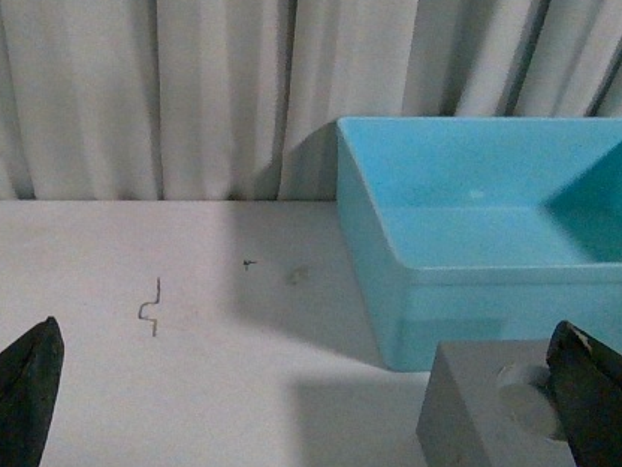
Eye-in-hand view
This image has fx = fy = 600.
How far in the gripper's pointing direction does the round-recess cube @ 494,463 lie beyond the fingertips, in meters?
0.103 m.
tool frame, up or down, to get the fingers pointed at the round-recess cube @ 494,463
Down.
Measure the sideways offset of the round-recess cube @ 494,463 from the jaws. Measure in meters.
Right by 0.112 m.
